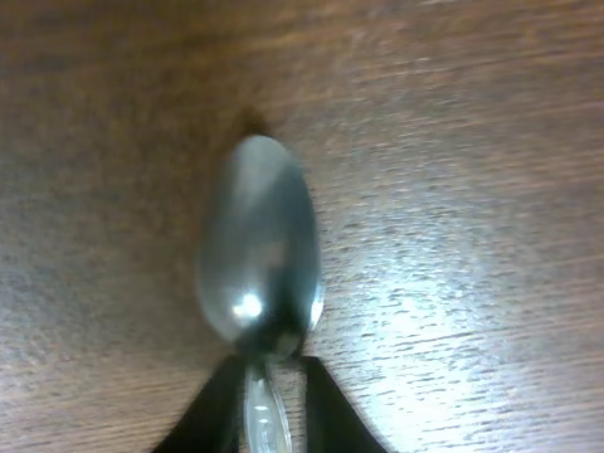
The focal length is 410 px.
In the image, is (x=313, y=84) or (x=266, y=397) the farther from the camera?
(x=266, y=397)

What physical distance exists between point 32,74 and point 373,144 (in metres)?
0.062

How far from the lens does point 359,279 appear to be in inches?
3.65

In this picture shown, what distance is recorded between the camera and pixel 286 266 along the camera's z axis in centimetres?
8.4

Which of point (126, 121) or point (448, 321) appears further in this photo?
point (448, 321)

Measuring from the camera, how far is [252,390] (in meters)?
0.095

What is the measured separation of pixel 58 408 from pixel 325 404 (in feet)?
0.235

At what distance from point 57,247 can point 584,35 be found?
0.108 metres

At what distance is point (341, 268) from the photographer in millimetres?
91

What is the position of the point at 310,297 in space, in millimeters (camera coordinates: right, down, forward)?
(2, 16, 90)

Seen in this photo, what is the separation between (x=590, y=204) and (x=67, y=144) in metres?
0.108

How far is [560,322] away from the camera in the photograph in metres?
0.106

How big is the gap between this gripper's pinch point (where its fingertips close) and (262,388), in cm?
0.4

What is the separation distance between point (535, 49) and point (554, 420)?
103 mm

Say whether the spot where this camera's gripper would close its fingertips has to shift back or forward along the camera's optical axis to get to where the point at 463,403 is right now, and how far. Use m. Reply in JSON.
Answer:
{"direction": "forward", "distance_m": 0.019}

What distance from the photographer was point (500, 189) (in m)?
0.088

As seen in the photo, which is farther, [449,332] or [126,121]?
[449,332]

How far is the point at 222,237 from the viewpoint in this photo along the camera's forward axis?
0.265 ft

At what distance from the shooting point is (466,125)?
3.20 inches

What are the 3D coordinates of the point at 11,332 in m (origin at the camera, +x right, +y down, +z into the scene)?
(-0.065, 0.024, 0.086)

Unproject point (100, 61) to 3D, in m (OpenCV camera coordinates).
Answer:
(-0.035, -0.028, 0.067)

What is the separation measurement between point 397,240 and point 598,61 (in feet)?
0.162

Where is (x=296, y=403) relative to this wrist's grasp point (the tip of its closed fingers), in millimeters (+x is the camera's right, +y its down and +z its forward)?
(7, 11, 11)

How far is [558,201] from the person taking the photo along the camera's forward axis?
0.299 feet

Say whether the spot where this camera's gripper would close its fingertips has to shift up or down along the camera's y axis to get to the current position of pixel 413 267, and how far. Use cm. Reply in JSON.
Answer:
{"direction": "up", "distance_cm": 2.5}
